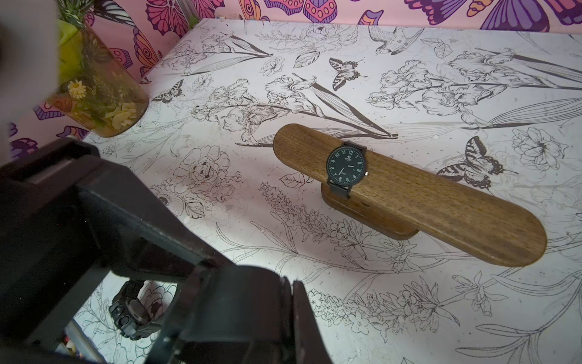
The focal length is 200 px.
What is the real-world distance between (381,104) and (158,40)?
0.705 meters

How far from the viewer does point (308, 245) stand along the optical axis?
10.70 inches

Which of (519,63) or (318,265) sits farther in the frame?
(519,63)

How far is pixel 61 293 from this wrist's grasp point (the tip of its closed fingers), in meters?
0.106

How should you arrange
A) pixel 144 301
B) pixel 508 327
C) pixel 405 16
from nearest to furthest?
pixel 508 327
pixel 144 301
pixel 405 16

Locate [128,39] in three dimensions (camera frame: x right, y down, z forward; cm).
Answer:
(-45.1, -37.2, 58.5)

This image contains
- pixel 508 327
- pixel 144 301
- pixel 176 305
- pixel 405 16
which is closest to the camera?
pixel 176 305

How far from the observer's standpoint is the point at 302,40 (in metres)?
0.493

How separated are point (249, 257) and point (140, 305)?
151mm

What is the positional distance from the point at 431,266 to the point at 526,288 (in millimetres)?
83

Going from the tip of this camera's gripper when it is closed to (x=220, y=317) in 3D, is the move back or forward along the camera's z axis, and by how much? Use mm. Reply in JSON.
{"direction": "back", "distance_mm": 34}

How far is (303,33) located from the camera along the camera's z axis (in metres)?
0.504

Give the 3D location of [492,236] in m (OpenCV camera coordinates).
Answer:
(0.166, 0.044, 0.164)

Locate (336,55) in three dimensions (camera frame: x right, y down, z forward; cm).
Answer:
(10.9, -24.5, 43.9)

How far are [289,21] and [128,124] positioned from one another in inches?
18.30

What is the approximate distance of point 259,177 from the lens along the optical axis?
338 millimetres

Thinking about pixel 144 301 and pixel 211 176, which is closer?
pixel 144 301

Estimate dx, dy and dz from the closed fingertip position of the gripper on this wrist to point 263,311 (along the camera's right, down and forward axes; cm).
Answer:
(-0.7, -1.2, -3.2)

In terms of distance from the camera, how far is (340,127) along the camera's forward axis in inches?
13.78

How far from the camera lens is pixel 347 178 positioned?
20.9cm

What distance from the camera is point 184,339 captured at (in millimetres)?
62

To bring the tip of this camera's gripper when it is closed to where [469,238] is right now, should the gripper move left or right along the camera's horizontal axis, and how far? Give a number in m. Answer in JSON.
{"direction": "right", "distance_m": 0.150}

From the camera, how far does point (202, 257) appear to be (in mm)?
96

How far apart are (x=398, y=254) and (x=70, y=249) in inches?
11.26

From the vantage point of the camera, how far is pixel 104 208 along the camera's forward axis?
0.089m

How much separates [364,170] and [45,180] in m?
0.213

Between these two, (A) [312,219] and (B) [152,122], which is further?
(B) [152,122]
